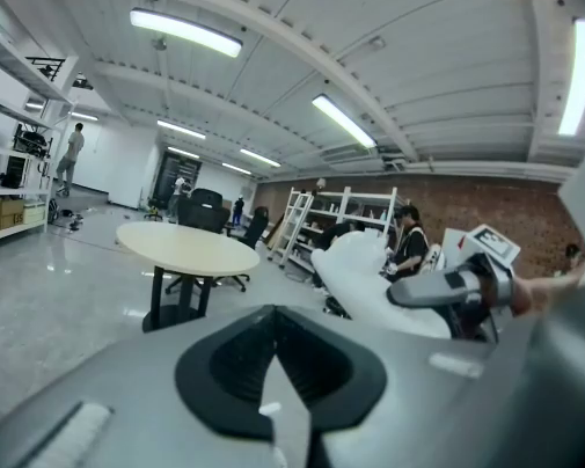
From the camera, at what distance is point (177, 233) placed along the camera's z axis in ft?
3.596

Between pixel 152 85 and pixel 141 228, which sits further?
pixel 152 85

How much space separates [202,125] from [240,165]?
1.575m

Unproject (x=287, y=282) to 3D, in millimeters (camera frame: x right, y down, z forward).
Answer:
(-68, 795, 2843)

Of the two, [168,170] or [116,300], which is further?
[168,170]

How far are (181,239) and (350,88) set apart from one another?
83.16 inches

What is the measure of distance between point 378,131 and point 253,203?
4217 mm

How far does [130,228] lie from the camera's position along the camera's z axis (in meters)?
0.785

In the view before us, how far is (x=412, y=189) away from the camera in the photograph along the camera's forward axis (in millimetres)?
2719

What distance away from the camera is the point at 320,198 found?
393.7 cm

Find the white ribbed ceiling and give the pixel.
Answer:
[279, 36]

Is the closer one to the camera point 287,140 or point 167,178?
point 287,140

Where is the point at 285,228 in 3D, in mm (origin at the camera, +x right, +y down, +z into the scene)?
(-150, -115, 3829)

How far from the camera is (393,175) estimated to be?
9.966 ft

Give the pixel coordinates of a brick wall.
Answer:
(477, 204)

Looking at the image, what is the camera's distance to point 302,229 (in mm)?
4256

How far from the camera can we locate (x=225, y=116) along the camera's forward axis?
2897 mm

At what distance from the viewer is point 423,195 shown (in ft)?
8.408

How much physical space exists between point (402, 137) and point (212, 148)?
14.830 feet
